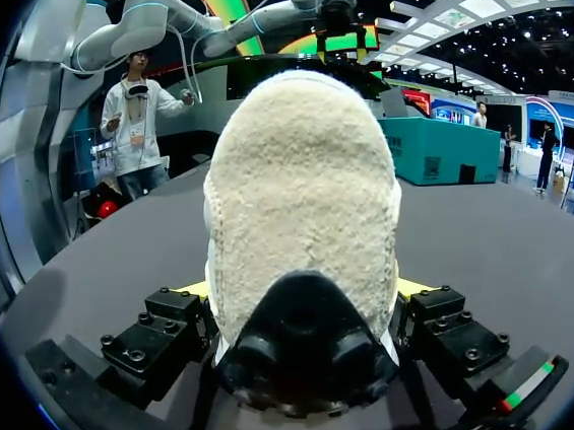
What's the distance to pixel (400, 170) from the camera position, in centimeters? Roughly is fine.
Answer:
44 centimeters
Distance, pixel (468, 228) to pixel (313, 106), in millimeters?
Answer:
265 millimeters
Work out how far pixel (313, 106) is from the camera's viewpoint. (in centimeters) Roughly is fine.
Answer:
6 centimeters
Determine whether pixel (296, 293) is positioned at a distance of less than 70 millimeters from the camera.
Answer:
yes
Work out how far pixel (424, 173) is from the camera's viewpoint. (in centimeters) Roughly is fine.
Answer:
37 centimeters
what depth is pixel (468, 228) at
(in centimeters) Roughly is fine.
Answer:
20 centimeters
